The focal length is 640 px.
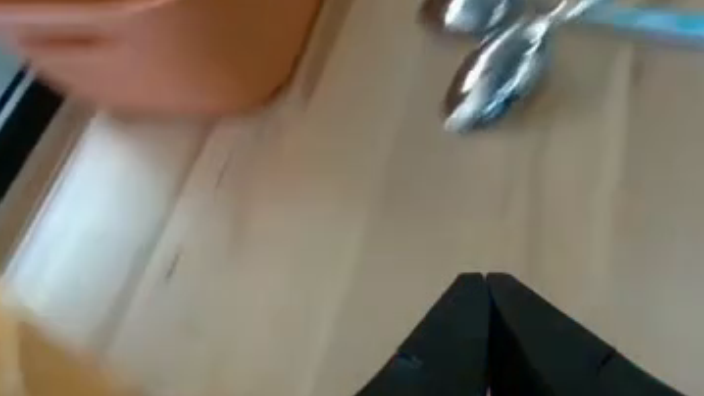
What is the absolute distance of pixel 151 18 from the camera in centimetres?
23.2

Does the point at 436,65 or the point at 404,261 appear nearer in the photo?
the point at 404,261

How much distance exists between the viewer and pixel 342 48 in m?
0.30

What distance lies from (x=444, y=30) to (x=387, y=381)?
242mm

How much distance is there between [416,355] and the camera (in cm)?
7.3

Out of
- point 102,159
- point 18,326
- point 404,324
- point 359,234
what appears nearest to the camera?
point 18,326

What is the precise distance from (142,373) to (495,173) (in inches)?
5.93

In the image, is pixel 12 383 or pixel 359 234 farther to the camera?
pixel 359 234

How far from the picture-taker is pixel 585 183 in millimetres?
225

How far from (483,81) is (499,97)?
10mm

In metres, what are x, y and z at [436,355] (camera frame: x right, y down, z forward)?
(0.010, 0.018, 0.073)

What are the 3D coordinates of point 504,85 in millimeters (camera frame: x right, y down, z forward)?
(62, -45, 249)

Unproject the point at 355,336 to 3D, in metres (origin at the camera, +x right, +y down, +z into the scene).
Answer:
(0.002, 0.048, 0.224)

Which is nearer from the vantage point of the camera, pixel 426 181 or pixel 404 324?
pixel 404 324

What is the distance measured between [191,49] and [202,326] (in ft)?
0.34

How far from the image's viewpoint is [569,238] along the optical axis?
0.710 feet

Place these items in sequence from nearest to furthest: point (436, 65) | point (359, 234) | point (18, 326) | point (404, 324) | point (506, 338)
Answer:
point (506, 338) → point (18, 326) → point (404, 324) → point (359, 234) → point (436, 65)

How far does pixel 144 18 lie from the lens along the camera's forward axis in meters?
0.23

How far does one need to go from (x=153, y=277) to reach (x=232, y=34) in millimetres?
102

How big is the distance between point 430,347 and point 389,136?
0.20 metres

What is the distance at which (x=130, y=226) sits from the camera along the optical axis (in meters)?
0.28

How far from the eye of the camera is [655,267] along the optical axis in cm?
20.1

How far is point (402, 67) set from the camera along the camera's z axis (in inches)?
11.13
